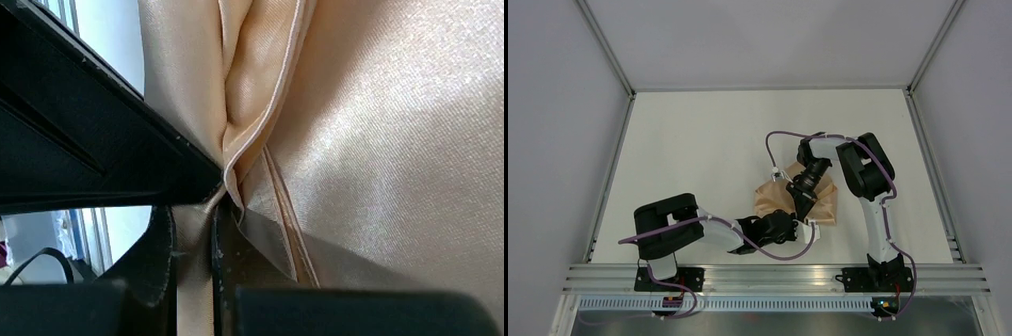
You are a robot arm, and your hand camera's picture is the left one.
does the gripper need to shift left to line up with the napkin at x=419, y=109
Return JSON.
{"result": false}

